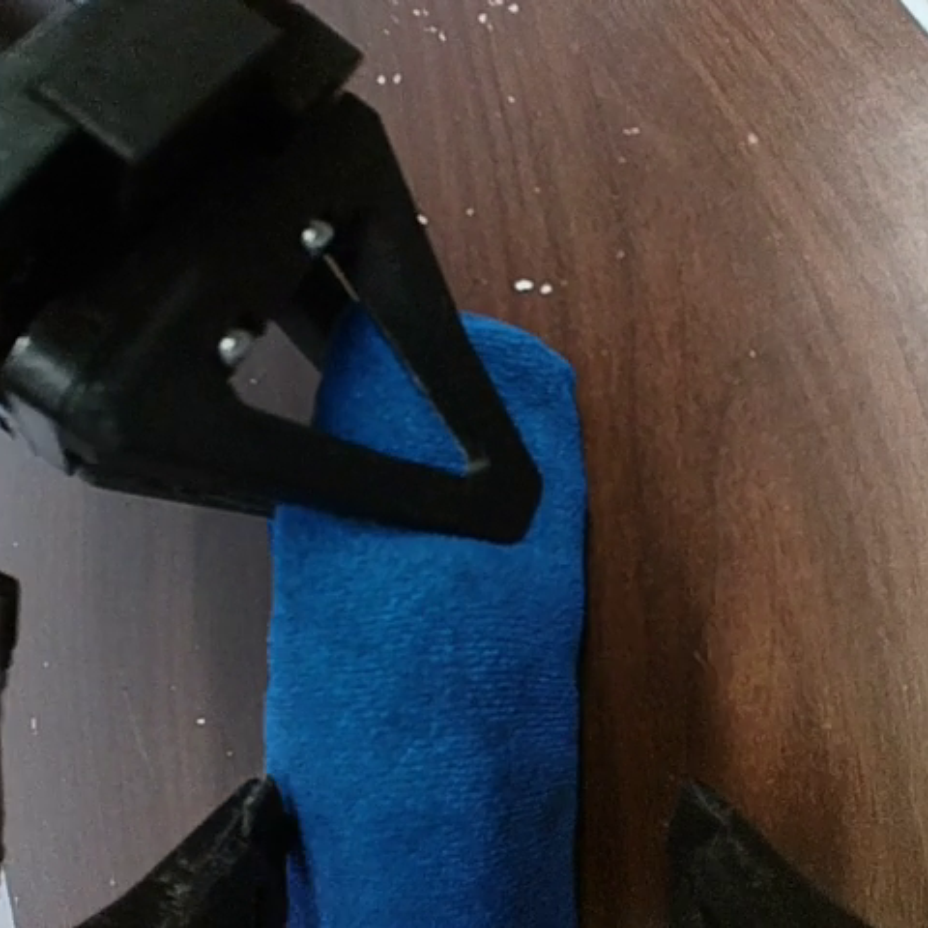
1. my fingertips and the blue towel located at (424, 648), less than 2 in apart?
yes
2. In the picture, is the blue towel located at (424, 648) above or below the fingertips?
above
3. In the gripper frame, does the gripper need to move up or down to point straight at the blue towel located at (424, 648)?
up
